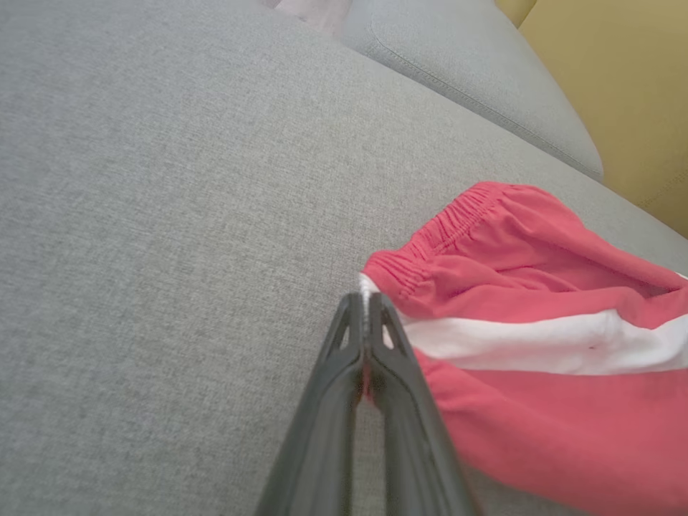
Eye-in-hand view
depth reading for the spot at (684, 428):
7 in
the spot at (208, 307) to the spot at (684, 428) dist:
10 in
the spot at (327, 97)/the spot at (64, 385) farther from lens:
the spot at (327, 97)
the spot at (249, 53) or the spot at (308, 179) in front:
the spot at (308, 179)
